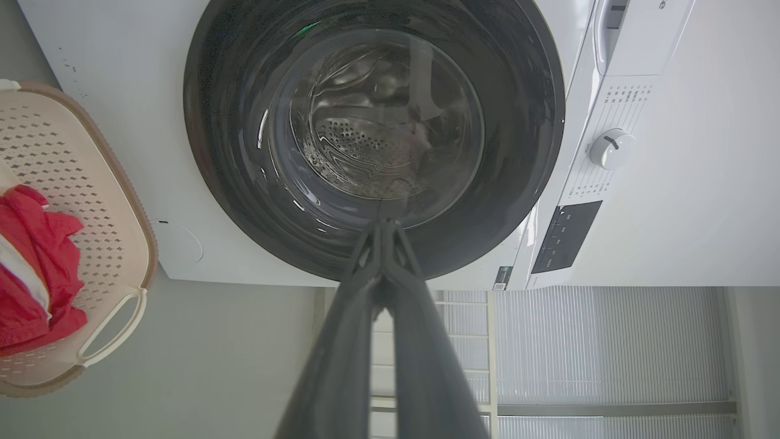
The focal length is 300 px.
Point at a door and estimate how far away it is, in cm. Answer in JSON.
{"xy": [244, 202], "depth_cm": 45.7}
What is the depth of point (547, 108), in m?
0.353
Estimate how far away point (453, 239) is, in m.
0.488
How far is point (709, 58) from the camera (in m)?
0.368
